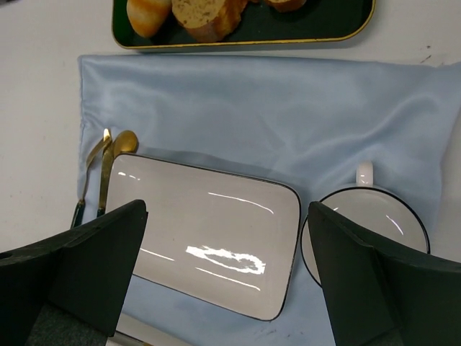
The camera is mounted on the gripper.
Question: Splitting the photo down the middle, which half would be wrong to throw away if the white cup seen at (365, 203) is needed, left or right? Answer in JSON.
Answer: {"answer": "right"}

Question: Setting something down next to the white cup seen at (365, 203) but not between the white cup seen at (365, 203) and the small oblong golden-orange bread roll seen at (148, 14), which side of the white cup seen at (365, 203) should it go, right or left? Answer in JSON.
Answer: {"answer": "right"}

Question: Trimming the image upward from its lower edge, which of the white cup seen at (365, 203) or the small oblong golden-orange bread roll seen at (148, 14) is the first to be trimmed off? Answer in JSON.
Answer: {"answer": "the white cup"}

